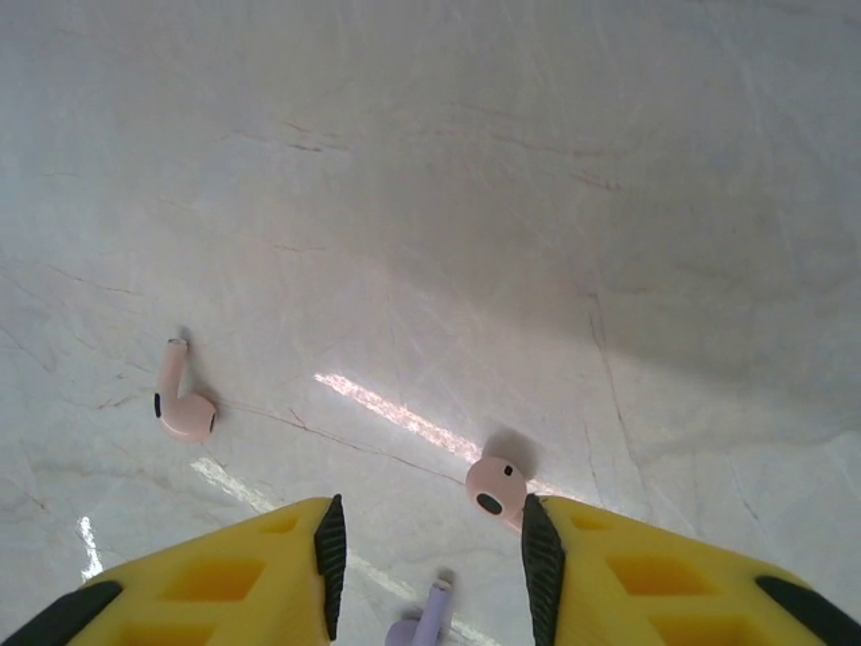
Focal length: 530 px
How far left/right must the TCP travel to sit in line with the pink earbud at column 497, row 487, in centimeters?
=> 1.6 centimeters to the right
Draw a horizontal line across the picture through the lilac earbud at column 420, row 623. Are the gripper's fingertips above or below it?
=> above
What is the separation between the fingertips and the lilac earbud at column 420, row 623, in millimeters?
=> 77 millimeters
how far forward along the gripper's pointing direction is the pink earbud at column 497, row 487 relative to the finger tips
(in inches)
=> 1.2 inches
